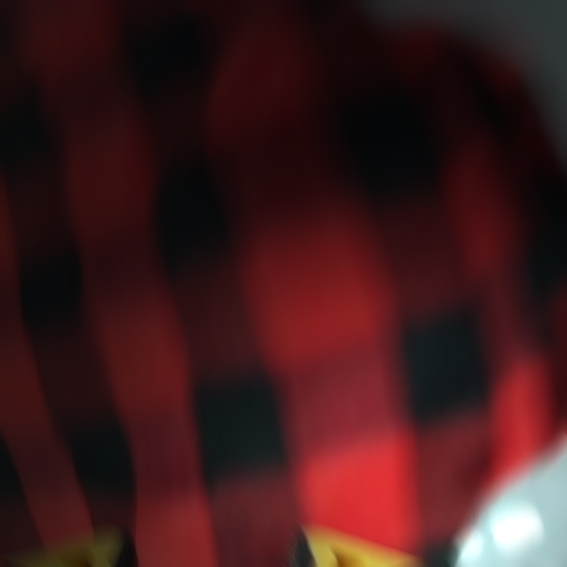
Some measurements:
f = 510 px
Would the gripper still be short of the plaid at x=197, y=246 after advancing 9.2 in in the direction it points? no
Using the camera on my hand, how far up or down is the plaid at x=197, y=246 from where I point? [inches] up: 0.7 in
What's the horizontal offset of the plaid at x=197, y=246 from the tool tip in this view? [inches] left: 0.3 in
